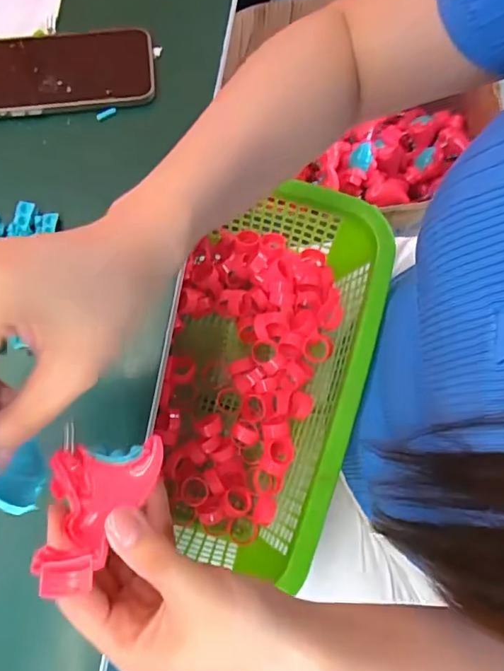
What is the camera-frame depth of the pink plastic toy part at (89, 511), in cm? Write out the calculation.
Edge pixels: (79, 445), (49, 600)
Physical size parallel to the image plane ≈ 7.6 cm
Apparent size = sqrt((79 - 49)^2 + (600 - 445)^2) = 158 px
Focal length ≈ 490 px
Depth = focal length * physical size / apparent size = 490 * 7.6 / 158 = 23.6 cm
